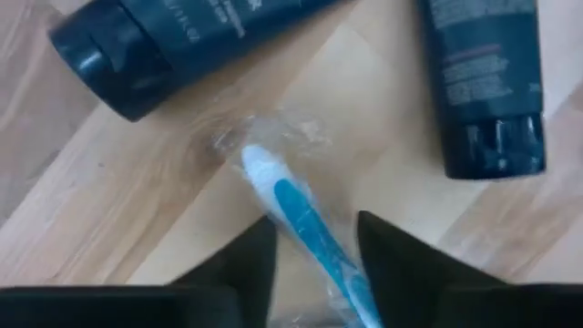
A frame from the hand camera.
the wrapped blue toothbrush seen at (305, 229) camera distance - 11 centimetres.
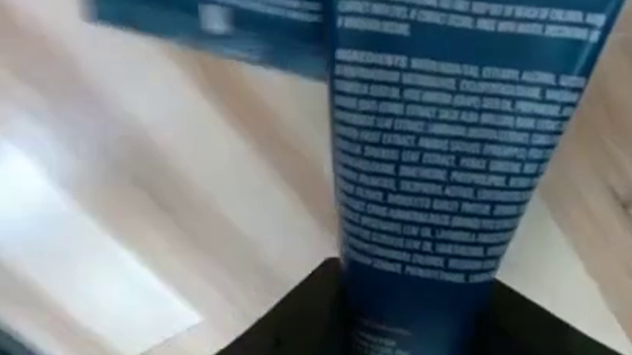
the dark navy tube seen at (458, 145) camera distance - 7 centimetres.
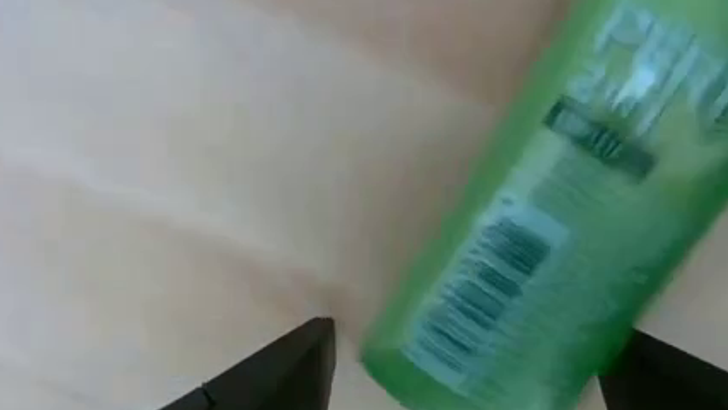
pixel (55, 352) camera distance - 12 centimetres.
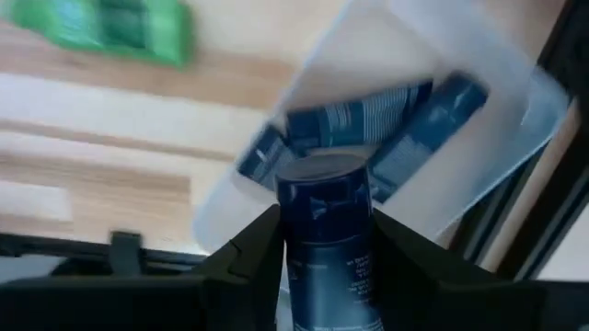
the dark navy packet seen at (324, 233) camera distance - 8 centimetres.
